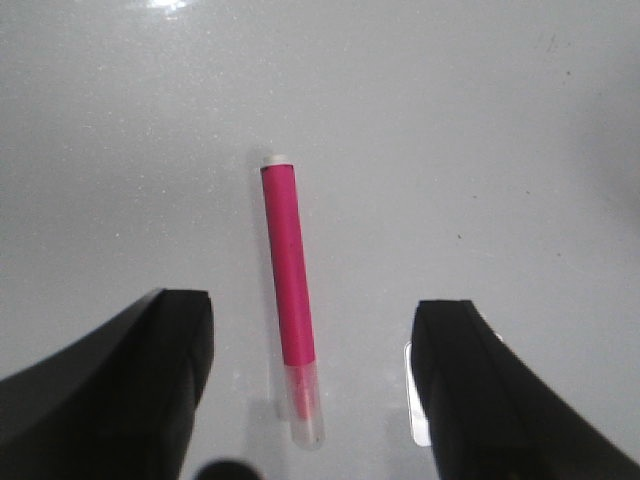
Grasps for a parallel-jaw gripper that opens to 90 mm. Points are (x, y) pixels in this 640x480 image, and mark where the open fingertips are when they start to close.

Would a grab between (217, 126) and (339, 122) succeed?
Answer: No

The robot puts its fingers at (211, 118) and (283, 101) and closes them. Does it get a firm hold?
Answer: No

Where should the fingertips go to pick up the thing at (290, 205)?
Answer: [[250, 280], [328, 270]]

